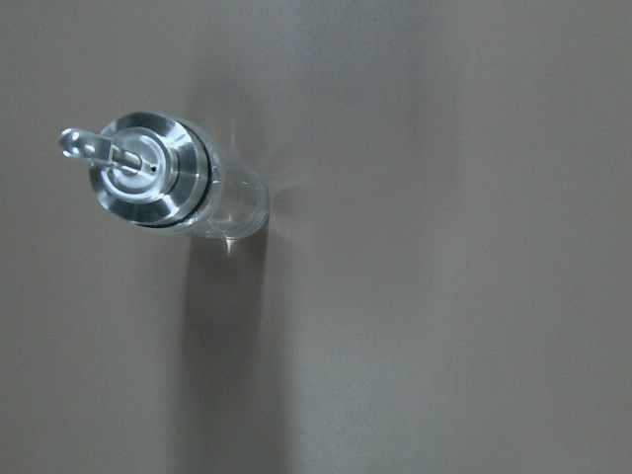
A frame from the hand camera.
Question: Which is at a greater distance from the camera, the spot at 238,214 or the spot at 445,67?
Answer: the spot at 445,67

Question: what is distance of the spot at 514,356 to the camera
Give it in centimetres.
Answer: 35.9 cm

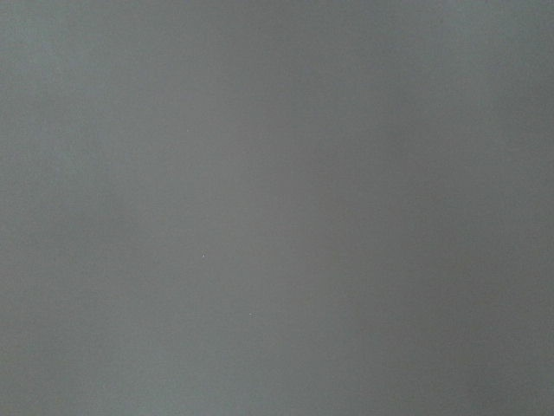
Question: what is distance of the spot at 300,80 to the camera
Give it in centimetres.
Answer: 34.8 cm

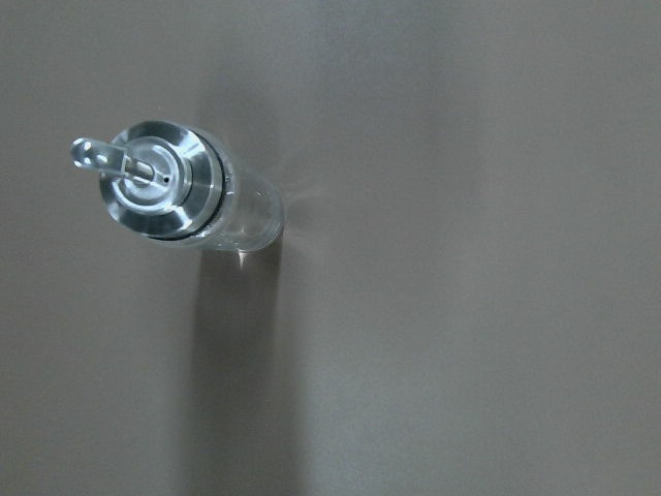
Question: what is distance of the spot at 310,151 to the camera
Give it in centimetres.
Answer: 37.0 cm

